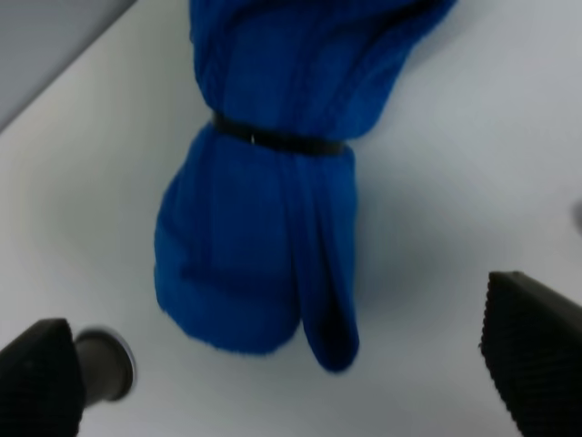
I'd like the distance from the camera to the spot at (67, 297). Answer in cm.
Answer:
27.9 cm
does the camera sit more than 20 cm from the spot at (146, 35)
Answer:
Yes
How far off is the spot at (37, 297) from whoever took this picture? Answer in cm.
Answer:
28.8 cm
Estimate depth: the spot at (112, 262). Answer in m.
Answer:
0.262 m
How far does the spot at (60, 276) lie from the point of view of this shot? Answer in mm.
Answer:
278 mm
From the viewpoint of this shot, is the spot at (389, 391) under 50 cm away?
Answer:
Yes
